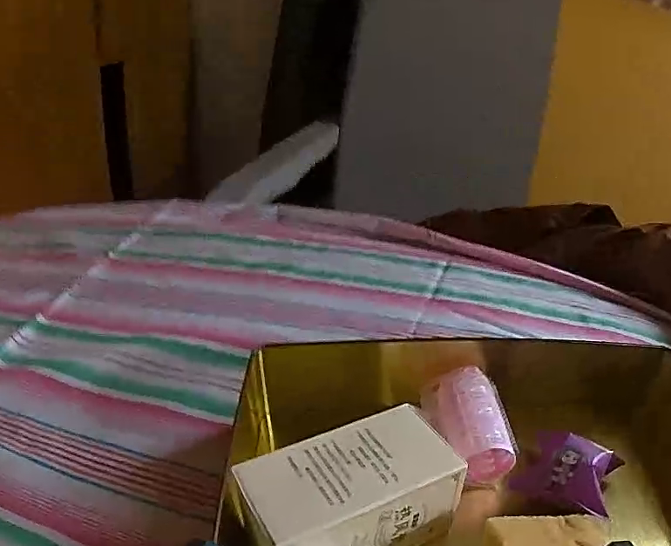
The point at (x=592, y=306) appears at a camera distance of 17.6 inches.
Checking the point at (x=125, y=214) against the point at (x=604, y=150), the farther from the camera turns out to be the point at (x=604, y=150).
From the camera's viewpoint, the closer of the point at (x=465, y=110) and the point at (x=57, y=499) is the point at (x=57, y=499).
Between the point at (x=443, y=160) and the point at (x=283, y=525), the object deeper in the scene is the point at (x=443, y=160).
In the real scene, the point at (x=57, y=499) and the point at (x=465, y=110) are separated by 35.6 inches, point to point.
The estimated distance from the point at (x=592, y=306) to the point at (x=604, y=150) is 22.3 inches.
